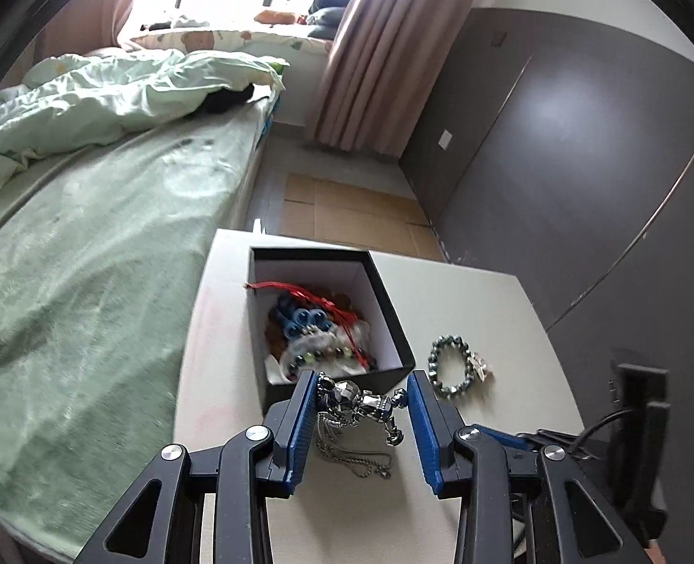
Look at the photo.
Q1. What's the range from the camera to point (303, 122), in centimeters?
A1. Somewhere near 155.5 cm.

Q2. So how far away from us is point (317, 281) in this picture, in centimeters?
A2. Roughly 26.6 cm.

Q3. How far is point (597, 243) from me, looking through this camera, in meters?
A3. I'd estimate 0.537 m.

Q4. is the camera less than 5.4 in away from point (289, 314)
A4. no

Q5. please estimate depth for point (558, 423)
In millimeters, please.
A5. That's 251 mm.

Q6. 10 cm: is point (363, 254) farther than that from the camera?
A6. yes

